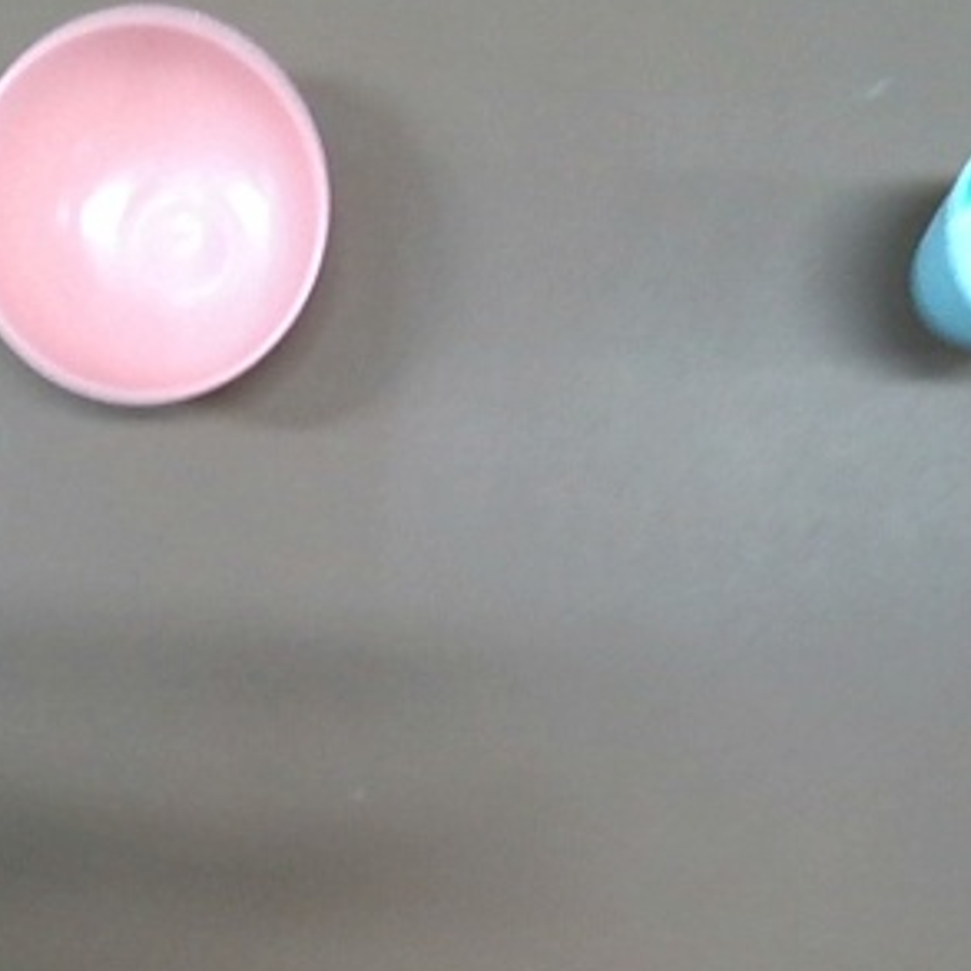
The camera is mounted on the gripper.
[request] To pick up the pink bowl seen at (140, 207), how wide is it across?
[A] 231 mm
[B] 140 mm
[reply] [B] 140 mm
